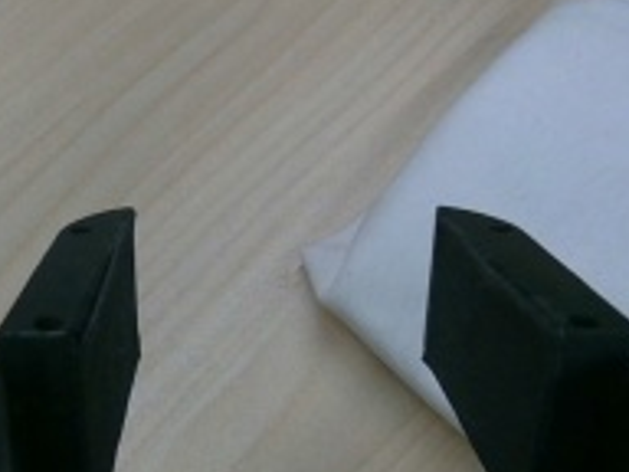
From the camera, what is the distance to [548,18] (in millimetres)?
217

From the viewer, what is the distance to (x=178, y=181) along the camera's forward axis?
22.9 cm

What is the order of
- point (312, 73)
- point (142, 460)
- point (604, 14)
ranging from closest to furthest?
point (142, 460)
point (604, 14)
point (312, 73)

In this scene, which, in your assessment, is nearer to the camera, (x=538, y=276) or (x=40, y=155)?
(x=538, y=276)

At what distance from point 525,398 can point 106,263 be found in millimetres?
51

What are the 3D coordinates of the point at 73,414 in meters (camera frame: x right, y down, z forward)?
(-0.025, 0.019, 0.073)

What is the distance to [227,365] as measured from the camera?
207 millimetres

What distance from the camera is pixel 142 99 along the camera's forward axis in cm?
24.0

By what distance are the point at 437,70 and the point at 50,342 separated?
19.8 centimetres

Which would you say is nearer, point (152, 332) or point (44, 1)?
point (152, 332)

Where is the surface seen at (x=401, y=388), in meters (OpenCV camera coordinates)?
(0.024, 0.043, 0.205)

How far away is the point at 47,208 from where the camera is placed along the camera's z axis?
0.225 meters

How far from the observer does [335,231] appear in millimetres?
223

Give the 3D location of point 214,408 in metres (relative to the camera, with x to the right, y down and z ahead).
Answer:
(-0.029, 0.049, 0.203)

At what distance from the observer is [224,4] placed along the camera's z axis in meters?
0.255

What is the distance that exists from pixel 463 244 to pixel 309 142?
0.143m

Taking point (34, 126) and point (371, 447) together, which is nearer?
point (371, 447)

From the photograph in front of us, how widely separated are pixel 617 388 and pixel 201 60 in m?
0.199

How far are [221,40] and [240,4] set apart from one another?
1.7 cm

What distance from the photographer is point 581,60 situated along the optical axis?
0.208 meters

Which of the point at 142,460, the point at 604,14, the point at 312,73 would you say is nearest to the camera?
the point at 142,460

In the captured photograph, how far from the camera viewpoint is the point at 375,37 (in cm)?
25.0

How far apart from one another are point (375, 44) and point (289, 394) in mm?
123
